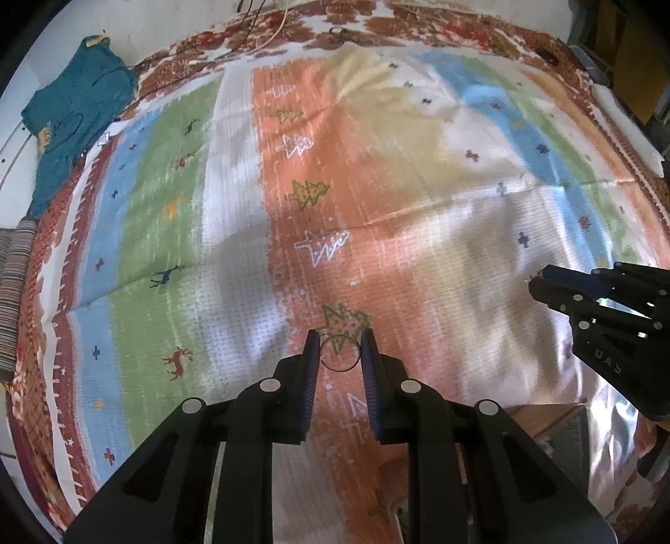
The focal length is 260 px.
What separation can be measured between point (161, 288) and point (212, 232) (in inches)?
2.81

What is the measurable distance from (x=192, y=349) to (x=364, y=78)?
1.355 ft

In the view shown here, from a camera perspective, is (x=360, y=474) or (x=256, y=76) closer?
(x=360, y=474)

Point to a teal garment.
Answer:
(76, 109)

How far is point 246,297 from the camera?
0.186m

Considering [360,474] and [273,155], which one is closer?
[360,474]

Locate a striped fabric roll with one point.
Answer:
(13, 293)

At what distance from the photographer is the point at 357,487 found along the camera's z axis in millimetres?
138

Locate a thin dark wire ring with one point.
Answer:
(341, 355)

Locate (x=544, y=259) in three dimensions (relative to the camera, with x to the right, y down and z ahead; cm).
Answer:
(20.5, -1.7, 19.7)

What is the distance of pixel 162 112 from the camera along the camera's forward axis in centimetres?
32.0

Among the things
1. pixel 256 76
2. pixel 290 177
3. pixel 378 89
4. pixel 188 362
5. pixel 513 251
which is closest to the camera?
pixel 188 362

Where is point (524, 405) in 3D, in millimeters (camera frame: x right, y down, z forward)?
(156, 109, 154)

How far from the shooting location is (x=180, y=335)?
0.585 feet

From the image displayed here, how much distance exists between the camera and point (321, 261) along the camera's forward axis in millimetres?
198

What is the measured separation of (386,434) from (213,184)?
26.8 cm

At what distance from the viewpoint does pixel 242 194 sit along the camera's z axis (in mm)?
232

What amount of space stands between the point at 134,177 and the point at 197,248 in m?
0.202

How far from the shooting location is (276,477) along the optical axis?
13.8cm

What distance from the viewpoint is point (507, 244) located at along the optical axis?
0.205m
